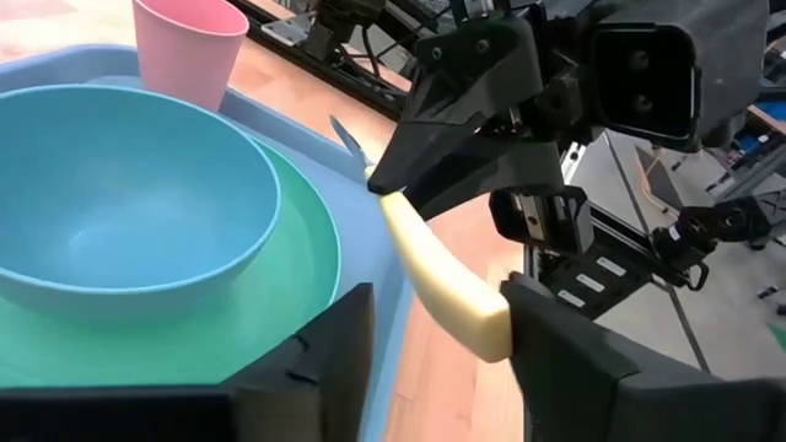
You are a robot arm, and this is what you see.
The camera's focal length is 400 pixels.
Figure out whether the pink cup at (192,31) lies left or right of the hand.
left
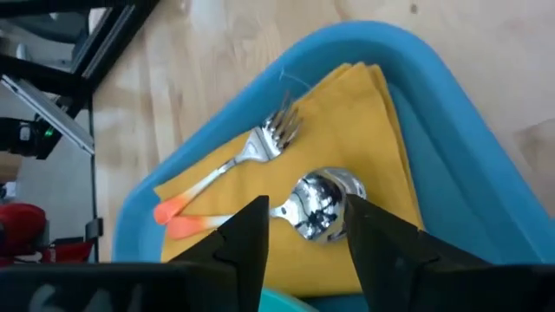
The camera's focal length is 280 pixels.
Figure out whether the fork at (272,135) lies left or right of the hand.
left
